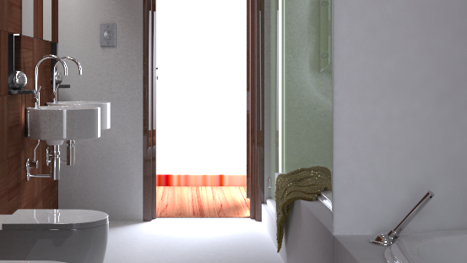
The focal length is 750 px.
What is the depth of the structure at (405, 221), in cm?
270.4
